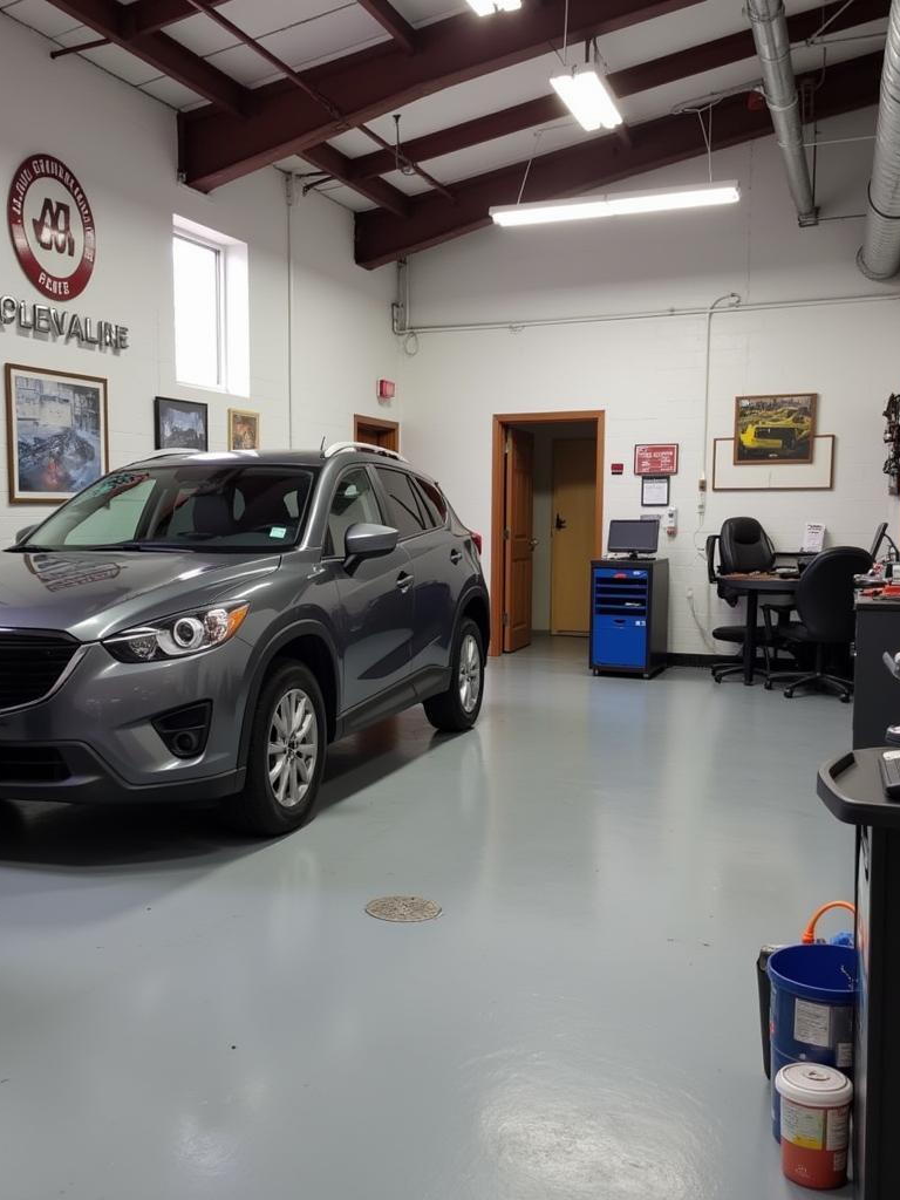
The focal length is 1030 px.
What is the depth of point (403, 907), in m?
3.172
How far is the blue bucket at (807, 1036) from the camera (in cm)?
195.0
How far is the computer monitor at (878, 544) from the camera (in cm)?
662.1
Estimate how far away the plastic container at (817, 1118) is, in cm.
184.8
